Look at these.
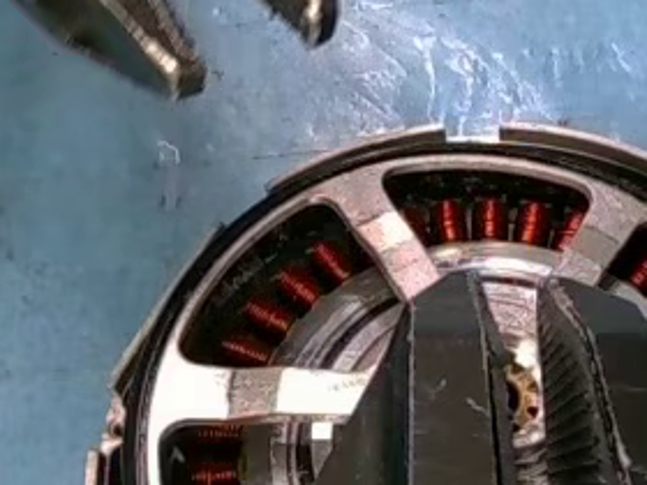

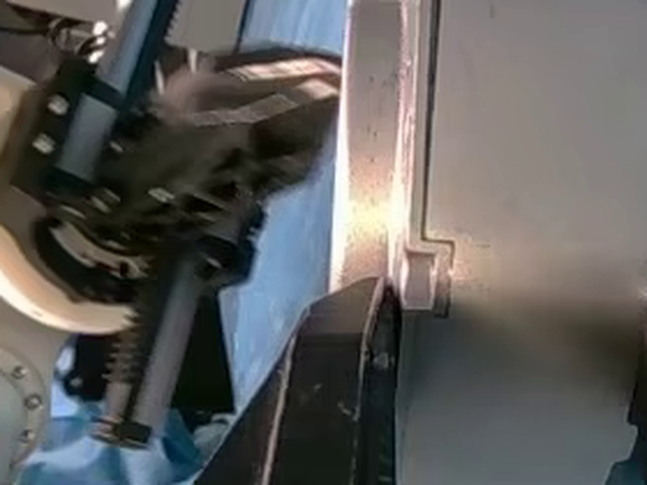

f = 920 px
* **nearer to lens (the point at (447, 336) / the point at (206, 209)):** The point at (447, 336)
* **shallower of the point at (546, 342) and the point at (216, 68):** The point at (546, 342)
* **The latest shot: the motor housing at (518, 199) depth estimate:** 8.7 cm
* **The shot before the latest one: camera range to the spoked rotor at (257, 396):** 11.2 cm
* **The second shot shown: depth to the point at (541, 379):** 9.1 cm
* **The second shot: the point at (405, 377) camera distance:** 9.3 cm
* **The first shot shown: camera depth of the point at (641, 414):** 6.9 cm
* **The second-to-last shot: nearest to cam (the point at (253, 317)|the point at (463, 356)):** The point at (463, 356)
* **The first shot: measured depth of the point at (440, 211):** 12.7 cm
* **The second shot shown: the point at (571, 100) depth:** 8.9 cm
